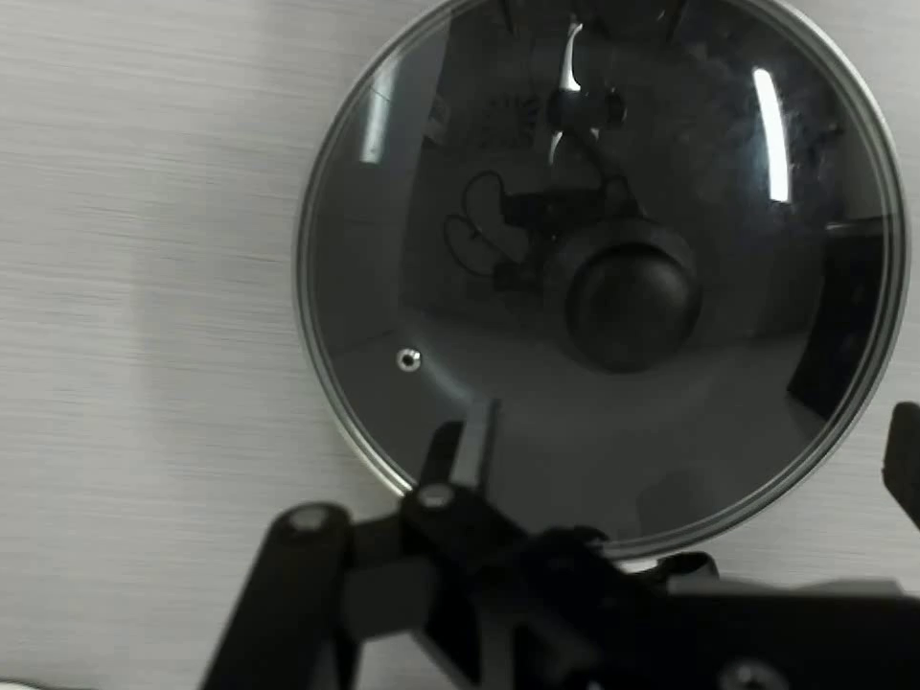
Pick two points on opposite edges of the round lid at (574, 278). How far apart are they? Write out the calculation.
Physical size ~ 23.9 cm
Endpoints: (298, 278), (905, 278)
Size in the image = 905 - 298 = 607 px
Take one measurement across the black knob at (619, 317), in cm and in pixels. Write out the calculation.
Physical size ~ 4.8 cm
Endpoints: (583, 354), (676, 261)
Size in the image = sqrt((676 - 583)**2 + (354 - 261)**2) = 132 px
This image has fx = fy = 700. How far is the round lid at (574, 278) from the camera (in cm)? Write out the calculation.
Distance from the camera = focal length * physical size / size in the image = 700 * 23.9 / 607 = 27.6 cm
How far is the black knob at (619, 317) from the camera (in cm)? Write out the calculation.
Distance from the camera = focal length * physical size / size in the image = 700 * 4.8 / 132 = 25.5 cm
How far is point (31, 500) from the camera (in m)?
0.417
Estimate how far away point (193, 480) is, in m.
0.421
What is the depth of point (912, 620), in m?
0.092
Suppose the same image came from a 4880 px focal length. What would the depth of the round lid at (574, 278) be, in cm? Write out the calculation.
Distance from the camera = focal length * physical size / size in the image = 4880 * 23.9 / 607 = 192.1 cm
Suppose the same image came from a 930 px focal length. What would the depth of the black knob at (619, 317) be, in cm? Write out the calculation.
Distance from the camera = focal length * physical size / size in the image = 930 * 4.8 / 132 = 33.8 cm
